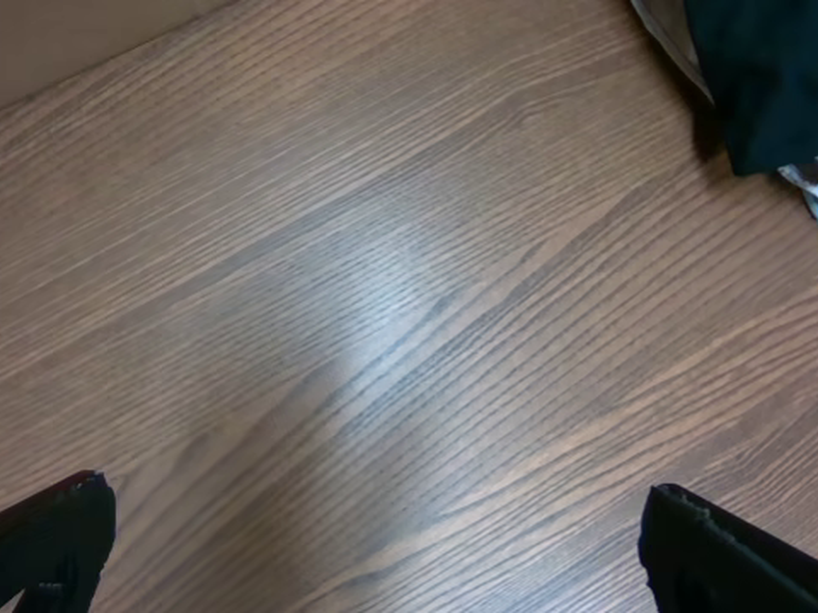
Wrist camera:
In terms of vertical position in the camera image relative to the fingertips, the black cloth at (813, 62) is further up.
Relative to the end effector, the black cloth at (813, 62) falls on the right.
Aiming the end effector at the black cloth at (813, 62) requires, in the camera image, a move up.
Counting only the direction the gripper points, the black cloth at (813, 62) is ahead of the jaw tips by 29 cm.
